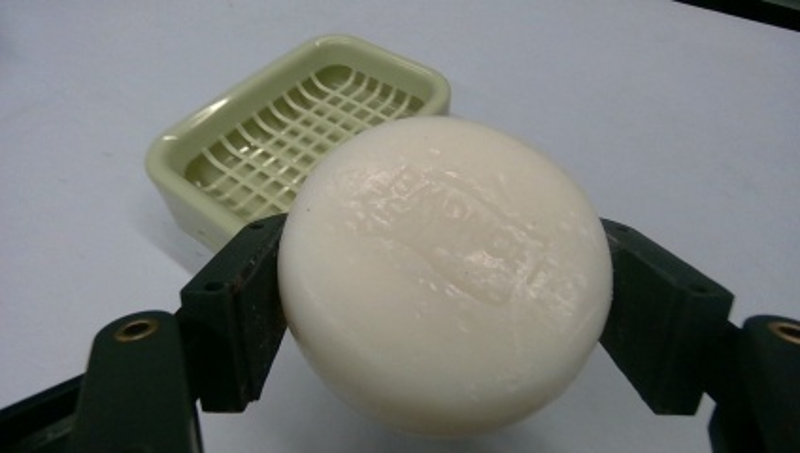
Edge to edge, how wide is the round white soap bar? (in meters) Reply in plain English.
0.058 metres wide.

